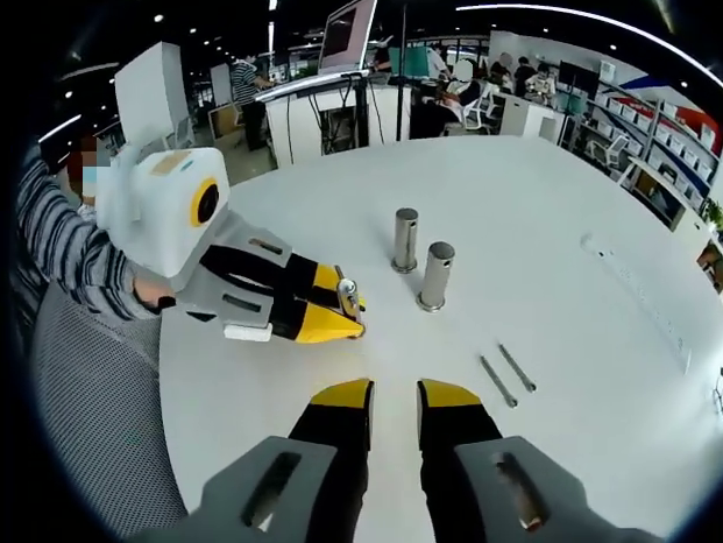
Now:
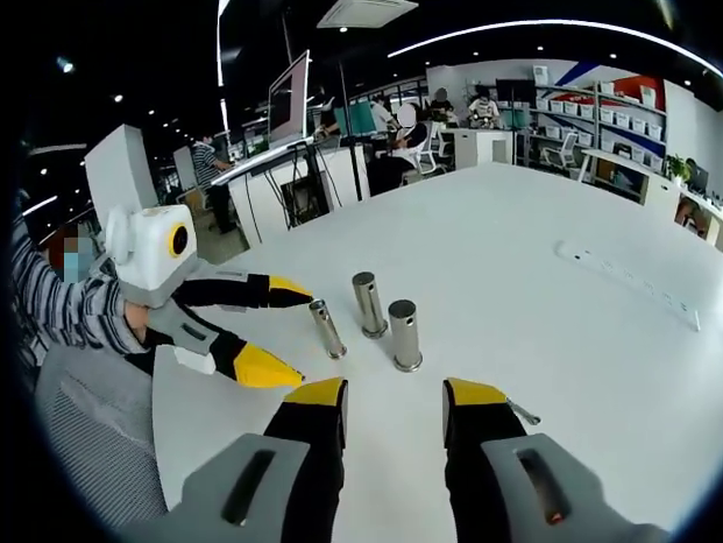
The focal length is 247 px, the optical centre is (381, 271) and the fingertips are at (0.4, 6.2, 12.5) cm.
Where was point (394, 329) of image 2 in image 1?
[429, 268]
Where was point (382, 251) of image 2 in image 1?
[420, 192]
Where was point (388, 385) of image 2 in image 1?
[408, 323]
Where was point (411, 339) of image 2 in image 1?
[441, 281]
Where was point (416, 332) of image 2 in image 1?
[447, 275]
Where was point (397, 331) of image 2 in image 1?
[431, 270]
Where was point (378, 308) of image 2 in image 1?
[413, 245]
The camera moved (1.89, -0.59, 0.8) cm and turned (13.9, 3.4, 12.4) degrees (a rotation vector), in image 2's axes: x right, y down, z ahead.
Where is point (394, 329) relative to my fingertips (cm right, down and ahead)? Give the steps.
Match in image 1: (429, 268)
Lens distortion: small
With the camera's turn undone = (429, 268) rotated by (-13.9, -3.4, -12.4) degrees = (420, 319)
Parallax in x = 420 - 394 = 26 px
Pixels from centre = 420 - 381 = 39 px
Depth = (focal length * move right - pixels from centre * move ahead) / parallax = (247 * 1.89 - 39 * 0.8) / 26 = (466.83 - 31.2) / 26 = 435.63 / 26 = 16.8 cm
Right of the camera = (x - centre x) * depth / focal length = (394 - 381) * 16.8 / 247 = 0.9 cm
Down from the camera = (y - centre y) * depth / focal length = (329 - 271) * 16.8 / 247 = 3.9 cm
Offset = (right, down, depth) - fingertips = (0.9, 3.9, 16.8) - (0.4, 6.2, 12.5) = (0.5, -2.3, 4.3) cm
Would the fingertips close on that exact spot? no
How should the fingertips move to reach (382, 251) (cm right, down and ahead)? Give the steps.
Match in image 1: (420, 192)
Lens distortion: too large to triangulate
Estimated depth ~ 37.1 cm
Right of the camera = (x - centre x) * depth / focal length = (382 - 381) * 37.1 / 247 = 0.2 cm
Down from the camera = (y - centre y) * depth / focal length = (251 - 271) * 37.1 / 247 = -3.0 cm
Offset = (right, down, depth) - fingertips = (0.2, -3.0, 37.1) - (0.4, 6.2, 12.5) = (-0.2, -9.2, 24.6) cm
Would the fingertips close on that exact spot? no
